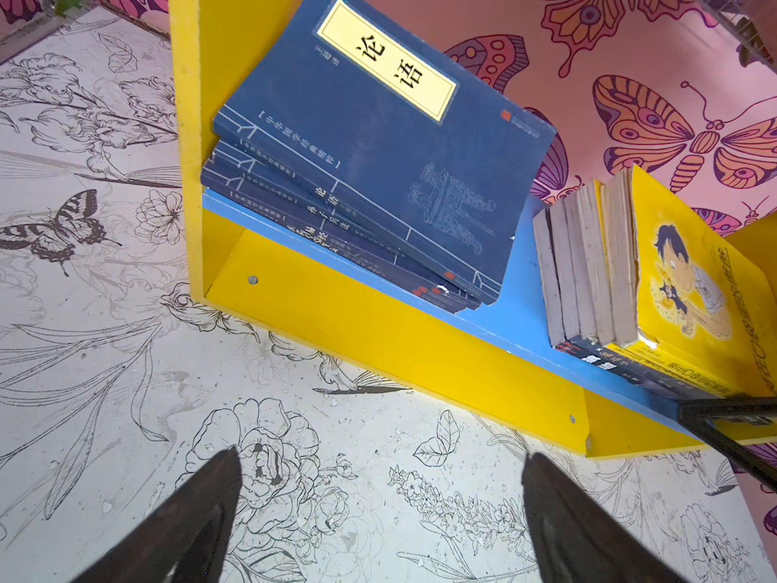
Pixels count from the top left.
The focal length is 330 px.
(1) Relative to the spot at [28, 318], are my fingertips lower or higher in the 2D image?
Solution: lower
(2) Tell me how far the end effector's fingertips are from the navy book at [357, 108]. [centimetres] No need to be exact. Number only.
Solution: 19
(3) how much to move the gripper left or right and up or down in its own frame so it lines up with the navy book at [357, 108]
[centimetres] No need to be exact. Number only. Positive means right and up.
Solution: (-1, 9)
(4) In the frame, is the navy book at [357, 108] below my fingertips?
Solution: no
